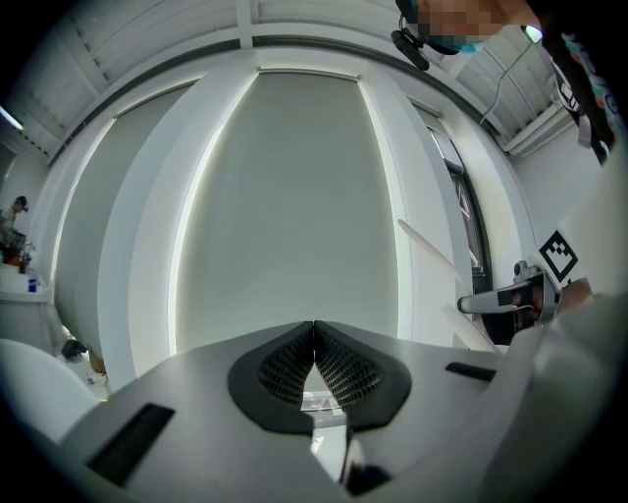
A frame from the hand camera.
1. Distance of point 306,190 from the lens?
The depth is 53.0 cm.
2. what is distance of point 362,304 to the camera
Around 47.8 cm.
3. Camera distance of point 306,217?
51.0 cm from the camera.
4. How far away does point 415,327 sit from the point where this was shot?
42.0 cm from the camera.
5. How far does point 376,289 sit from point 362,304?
About 7.3 cm.
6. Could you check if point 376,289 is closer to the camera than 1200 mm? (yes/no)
yes
